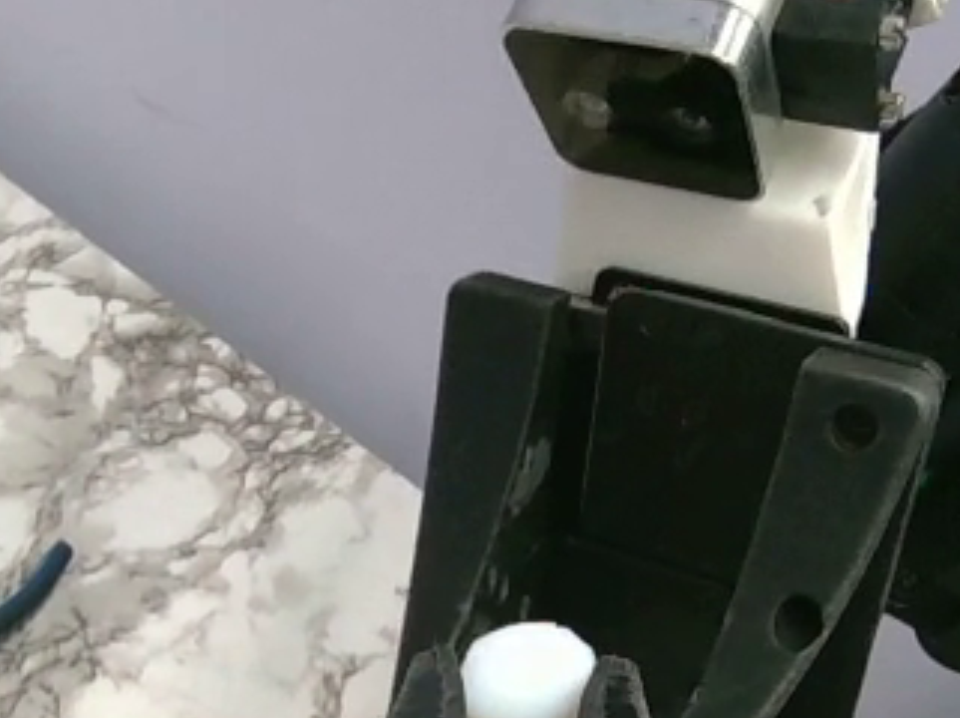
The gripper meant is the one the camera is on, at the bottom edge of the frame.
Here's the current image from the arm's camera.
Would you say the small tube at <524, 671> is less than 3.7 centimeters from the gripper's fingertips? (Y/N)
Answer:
Y
